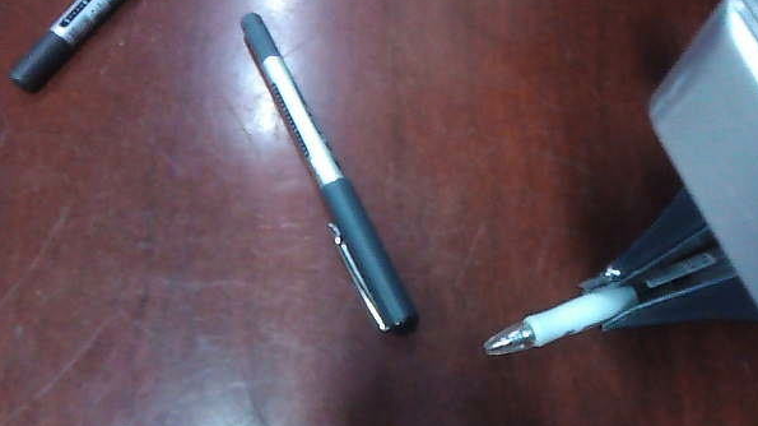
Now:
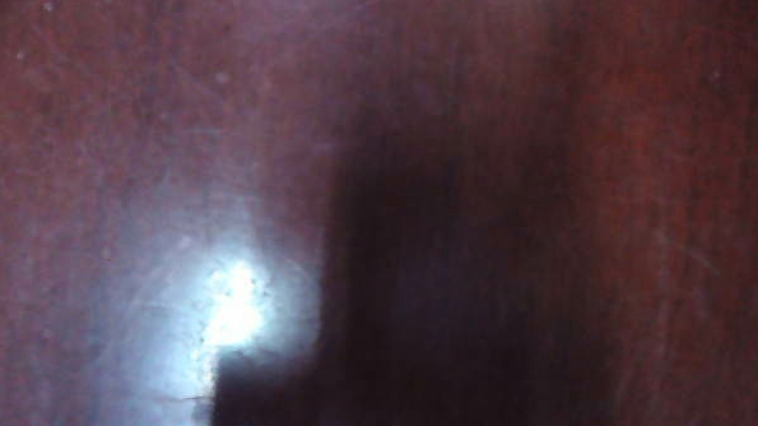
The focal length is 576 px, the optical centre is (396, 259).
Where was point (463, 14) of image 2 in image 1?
[392, 32]
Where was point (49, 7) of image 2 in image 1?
[119, 46]
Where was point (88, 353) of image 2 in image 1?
[138, 260]
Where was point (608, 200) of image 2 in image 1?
[508, 136]
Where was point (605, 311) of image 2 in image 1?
[519, 209]
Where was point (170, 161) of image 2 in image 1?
[198, 131]
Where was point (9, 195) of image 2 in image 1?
[86, 158]
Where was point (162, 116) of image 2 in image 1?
[193, 104]
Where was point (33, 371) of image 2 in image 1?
[97, 275]
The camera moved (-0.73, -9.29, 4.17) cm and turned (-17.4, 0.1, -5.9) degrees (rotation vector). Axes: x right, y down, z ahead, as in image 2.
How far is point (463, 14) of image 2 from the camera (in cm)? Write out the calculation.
In image 1: (392, 32)
Lens distortion: small
Corrected for the turn = (392, 32) rotated by (17.4, -0.1, 5.9) degrees = (428, -205)
Shift in y = -205 - 14 = -219 px
Pixels from centre = -205 - 259 = -464 px
Depth = (focal length * move down - pixels from centre * move ahead) / shift = (576 * (-9.29) - (-464) * 4.17) / (-219) = (-5351.04 - (-1934.88)) / (-219) = -3416.16 / (-219) = 15.6 cm
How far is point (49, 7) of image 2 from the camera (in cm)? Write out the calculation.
In image 1: (119, 46)
Lens distortion: small
Corrected for the turn = (119, 46) rotated by (17.4, -0.1, 5.9) degrees = (102, -222)
Shift in y = -222 - 7 = -229 px
Pixels from centre = -222 - 259 = -481 px
Depth = (focal length * move down - pixels from centre * move ahead) / shift = (576 * (-9.29) - (-481) * 4.17) / (-229) = (-5351.04 - (-2005.77)) / (-229) = -3345.27 / (-229) = 14.6 cm
